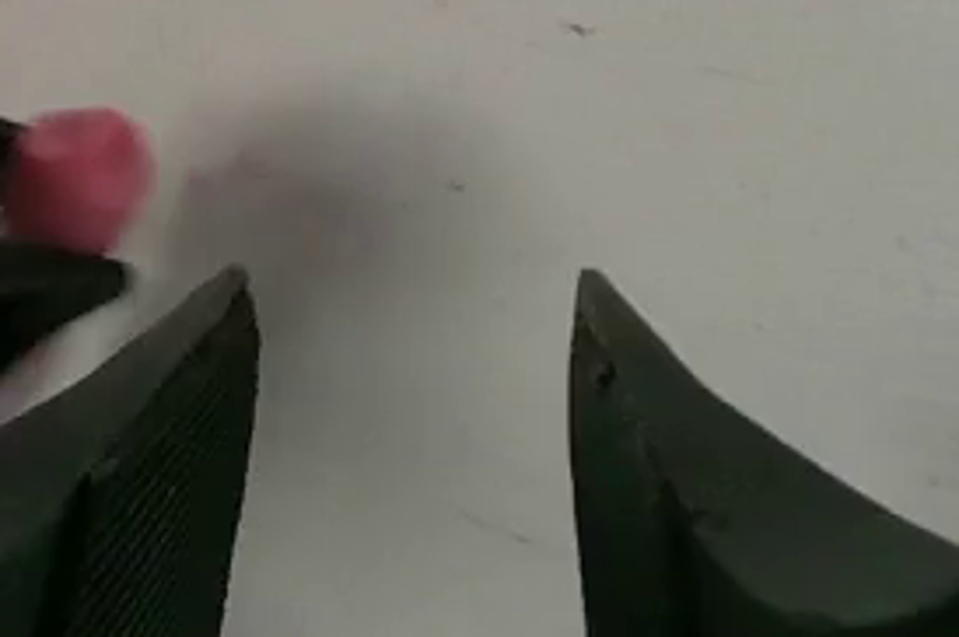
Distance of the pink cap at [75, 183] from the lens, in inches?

roughly 16.1 in

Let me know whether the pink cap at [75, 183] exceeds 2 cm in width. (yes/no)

yes

